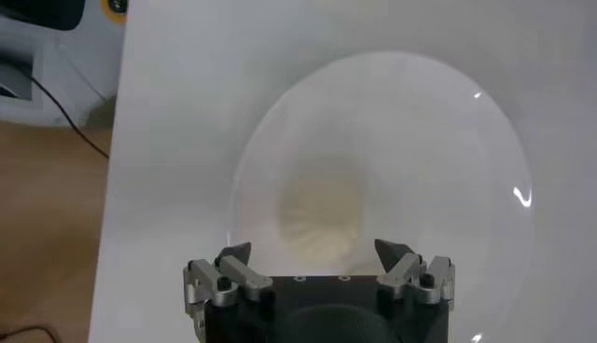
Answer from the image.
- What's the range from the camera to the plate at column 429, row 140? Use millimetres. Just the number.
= 310
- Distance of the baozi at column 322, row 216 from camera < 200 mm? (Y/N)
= N
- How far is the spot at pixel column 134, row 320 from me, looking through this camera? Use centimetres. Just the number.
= 26.5
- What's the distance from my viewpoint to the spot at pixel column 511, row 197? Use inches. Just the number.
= 12.5
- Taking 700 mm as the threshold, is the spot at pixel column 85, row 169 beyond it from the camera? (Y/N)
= Y
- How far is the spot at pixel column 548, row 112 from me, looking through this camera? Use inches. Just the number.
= 13.6
